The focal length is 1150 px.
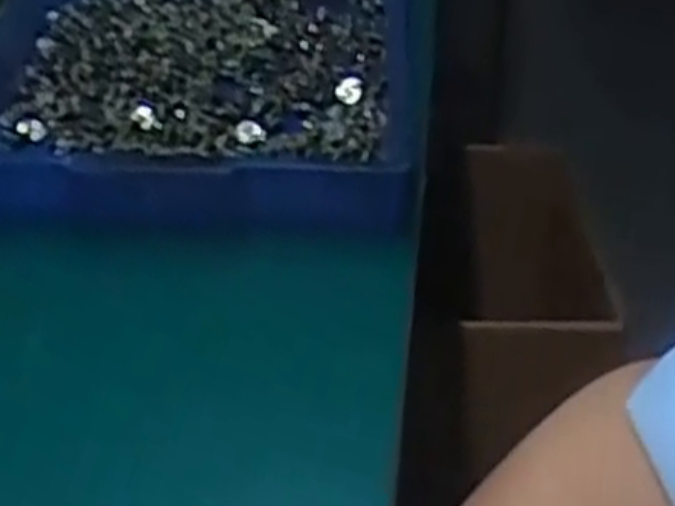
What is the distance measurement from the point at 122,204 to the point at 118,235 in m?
0.021

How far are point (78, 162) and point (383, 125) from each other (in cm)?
20.2

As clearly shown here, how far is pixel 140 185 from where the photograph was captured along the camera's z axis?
0.642 meters

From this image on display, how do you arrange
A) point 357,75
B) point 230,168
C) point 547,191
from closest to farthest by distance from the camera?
point 230,168 < point 357,75 < point 547,191

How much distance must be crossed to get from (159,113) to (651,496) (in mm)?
507

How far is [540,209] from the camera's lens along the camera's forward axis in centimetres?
151.1

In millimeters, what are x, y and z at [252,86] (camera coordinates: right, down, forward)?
(-59, -116, 802)

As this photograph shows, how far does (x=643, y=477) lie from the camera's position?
0.339m

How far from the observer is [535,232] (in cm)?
152.8

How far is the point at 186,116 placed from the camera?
2.495ft

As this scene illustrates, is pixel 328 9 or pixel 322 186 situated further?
pixel 328 9

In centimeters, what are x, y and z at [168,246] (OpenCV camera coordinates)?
(-9.5, -0.4, 66.4)

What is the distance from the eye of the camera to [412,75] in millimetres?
809

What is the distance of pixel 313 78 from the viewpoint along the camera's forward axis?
811 millimetres

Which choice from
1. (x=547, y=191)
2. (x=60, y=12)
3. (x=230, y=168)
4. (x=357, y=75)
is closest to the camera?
(x=230, y=168)

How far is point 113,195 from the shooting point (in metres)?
0.648

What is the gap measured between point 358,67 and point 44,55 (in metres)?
0.224

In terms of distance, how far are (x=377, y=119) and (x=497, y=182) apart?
76.9 centimetres

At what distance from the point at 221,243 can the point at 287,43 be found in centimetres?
24.7

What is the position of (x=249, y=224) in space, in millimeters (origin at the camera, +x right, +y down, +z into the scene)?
(-49, -16, 655)

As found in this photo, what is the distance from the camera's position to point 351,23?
0.890m

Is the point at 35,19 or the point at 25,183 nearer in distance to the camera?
the point at 25,183

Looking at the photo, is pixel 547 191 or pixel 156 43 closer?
pixel 156 43
